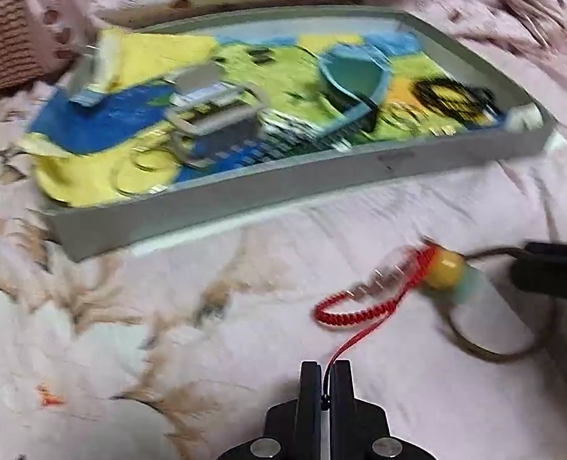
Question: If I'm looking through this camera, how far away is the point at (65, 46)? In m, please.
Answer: 0.292

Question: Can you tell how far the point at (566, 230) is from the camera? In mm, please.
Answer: 192

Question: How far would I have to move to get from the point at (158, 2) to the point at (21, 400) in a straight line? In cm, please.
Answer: 33.2

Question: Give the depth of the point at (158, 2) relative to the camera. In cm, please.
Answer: 29.5

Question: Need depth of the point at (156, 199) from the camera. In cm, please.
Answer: 16.7

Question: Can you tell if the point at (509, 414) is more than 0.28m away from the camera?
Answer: no

